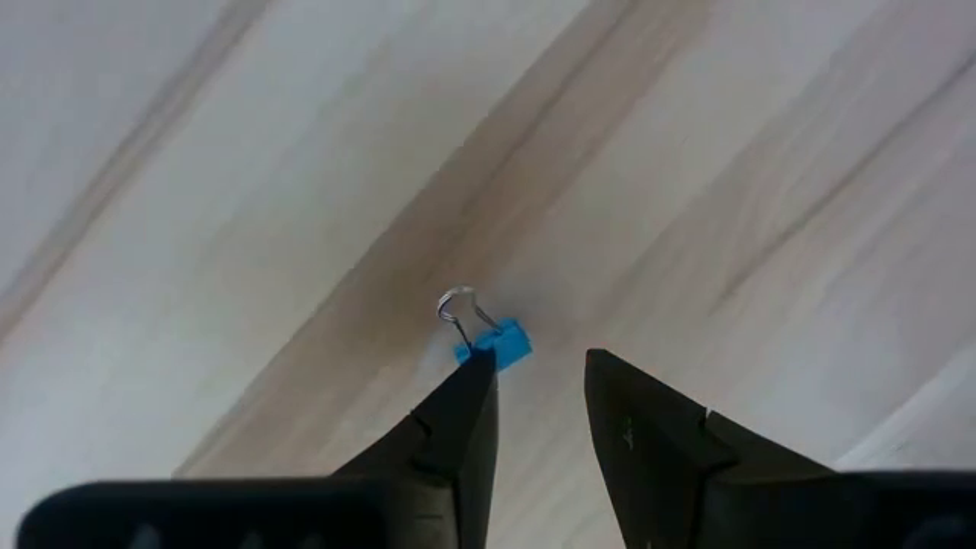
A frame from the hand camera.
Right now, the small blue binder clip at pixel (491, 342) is 1.3 centimetres from the gripper tips.
